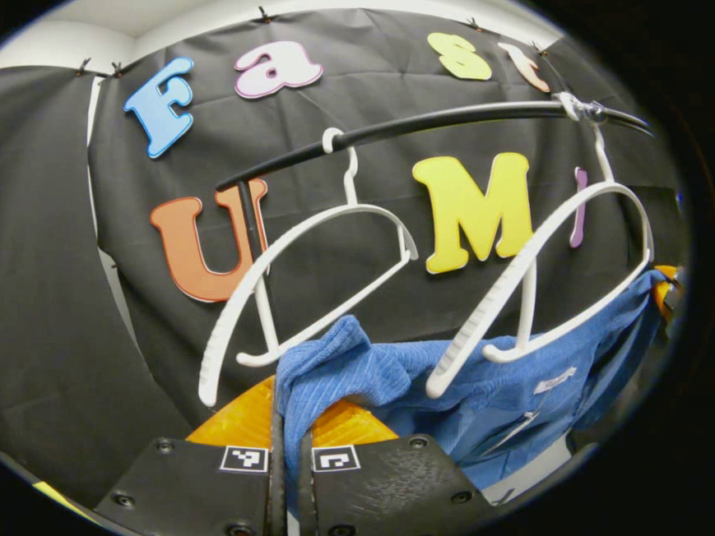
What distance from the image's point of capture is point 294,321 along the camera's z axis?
1.938ft

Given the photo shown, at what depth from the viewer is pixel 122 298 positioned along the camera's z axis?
488 mm

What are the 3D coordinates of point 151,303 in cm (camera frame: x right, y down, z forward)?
(-50.8, 11.0, 50.7)

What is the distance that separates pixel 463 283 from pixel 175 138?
81.6 centimetres

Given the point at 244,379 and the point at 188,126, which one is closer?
the point at 188,126

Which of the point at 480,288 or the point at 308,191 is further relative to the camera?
the point at 480,288

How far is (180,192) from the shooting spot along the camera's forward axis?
18.71 inches

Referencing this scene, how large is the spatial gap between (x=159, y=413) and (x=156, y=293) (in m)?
0.40

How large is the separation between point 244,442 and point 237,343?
1.902 ft

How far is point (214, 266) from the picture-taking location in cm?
52.8

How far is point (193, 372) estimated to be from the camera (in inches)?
22.62

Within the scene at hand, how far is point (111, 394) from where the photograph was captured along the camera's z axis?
1.134 ft

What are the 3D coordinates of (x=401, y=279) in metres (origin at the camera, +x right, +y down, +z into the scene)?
(0.103, 0.029, 0.608)

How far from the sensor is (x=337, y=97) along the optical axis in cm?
48.0

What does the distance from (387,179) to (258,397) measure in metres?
0.54

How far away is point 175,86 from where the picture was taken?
16.02 inches

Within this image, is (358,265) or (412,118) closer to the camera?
(412,118)

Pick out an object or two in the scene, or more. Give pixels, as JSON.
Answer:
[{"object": "white hangers", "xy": [533, 290]}]
